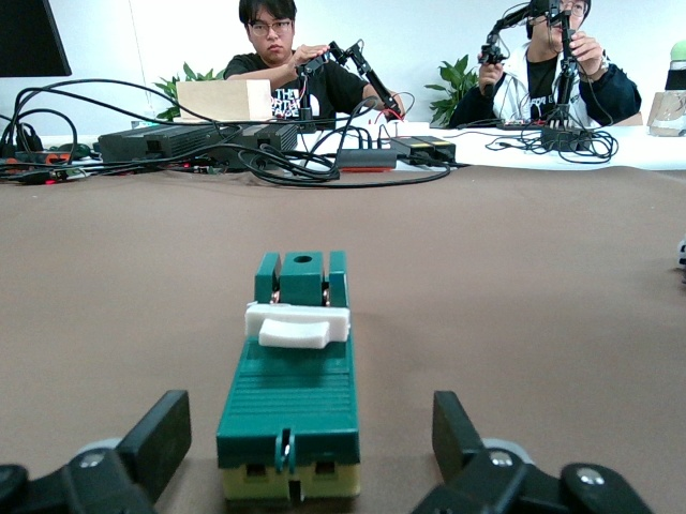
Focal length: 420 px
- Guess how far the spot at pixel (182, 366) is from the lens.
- 20.3 centimetres
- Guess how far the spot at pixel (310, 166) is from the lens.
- 66.8 centimetres
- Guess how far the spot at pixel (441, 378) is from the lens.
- 19.0 centimetres
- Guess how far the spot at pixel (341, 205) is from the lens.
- 46.2 centimetres
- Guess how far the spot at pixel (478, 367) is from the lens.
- 19.7 centimetres
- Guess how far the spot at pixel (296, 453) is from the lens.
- 12.6 centimetres
